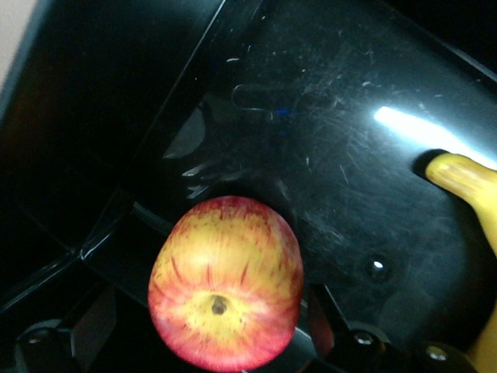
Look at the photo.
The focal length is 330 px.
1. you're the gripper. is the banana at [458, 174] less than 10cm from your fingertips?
no
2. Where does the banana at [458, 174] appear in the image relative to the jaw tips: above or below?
above
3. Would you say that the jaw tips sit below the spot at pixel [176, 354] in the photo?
no
